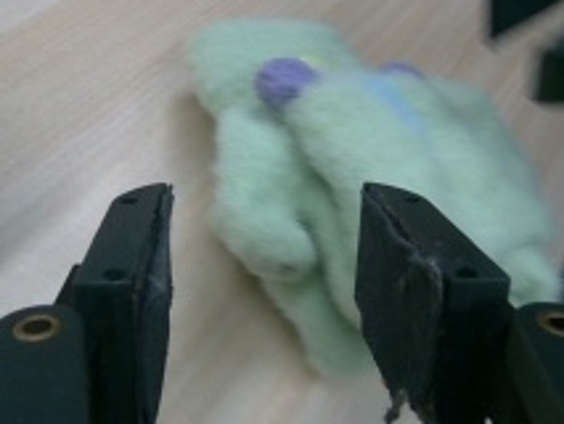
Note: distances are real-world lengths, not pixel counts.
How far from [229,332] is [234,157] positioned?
4.7 centimetres

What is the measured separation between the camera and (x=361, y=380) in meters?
0.162

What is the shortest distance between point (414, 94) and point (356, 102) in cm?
2.0

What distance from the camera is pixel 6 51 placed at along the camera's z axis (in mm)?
169

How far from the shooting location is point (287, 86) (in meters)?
0.145

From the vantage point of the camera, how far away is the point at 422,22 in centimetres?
25.4

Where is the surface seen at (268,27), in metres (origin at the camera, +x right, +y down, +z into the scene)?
(-0.004, -0.057, 0.177)

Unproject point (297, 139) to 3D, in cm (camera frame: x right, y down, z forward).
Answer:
(0.4, -1.8, 14.4)

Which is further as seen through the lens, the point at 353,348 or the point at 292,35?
the point at 292,35

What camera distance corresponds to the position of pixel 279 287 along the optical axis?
147 mm

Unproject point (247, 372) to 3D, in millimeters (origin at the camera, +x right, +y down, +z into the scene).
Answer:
(-9, 42, 151)

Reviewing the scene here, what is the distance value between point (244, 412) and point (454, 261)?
0.089 metres

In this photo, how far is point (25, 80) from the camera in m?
0.166

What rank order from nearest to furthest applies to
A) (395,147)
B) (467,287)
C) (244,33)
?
1. (467,287)
2. (395,147)
3. (244,33)

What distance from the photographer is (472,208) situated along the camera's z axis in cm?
12.9

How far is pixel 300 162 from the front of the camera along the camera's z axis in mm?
146

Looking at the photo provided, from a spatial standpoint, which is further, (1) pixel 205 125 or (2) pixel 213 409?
(1) pixel 205 125

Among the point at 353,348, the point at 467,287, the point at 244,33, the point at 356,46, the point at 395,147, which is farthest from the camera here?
the point at 356,46

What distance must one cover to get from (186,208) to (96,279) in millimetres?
99

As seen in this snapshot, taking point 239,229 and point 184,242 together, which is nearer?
point 239,229

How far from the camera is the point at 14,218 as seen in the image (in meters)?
0.146

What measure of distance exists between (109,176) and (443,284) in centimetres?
11.6
